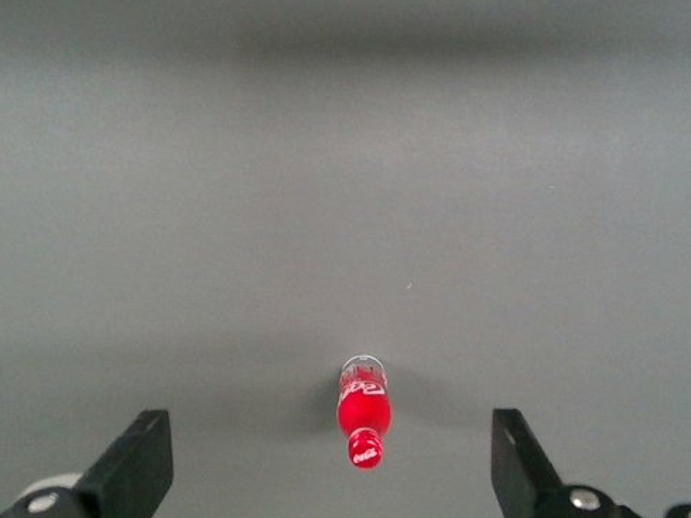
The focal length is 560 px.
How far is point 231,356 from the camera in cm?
64.1

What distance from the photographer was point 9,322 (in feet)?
2.11

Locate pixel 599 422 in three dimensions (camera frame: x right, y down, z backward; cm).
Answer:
(29.0, 18.6, -64.5)

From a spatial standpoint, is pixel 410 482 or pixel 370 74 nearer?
pixel 370 74

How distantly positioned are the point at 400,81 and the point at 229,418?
42.4cm

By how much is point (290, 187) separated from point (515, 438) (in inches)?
20.32

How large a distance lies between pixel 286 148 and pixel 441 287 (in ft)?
0.76

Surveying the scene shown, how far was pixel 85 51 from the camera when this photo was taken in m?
0.60

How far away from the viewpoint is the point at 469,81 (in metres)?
0.60

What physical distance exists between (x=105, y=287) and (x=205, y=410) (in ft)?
0.58

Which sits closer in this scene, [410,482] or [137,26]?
[137,26]

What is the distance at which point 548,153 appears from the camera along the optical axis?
60.4 cm

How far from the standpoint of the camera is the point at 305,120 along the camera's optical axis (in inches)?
23.93

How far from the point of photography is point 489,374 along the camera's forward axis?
638 millimetres

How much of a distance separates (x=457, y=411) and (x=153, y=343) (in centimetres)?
35.1

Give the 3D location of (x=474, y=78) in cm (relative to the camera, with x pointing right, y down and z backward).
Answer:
(14.0, -19.7, -59.8)

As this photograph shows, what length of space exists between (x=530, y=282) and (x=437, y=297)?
10.5 cm

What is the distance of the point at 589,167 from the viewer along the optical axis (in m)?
0.60

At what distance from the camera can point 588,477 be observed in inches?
26.58

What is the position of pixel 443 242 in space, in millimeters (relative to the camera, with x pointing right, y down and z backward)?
(108, -19, -620)
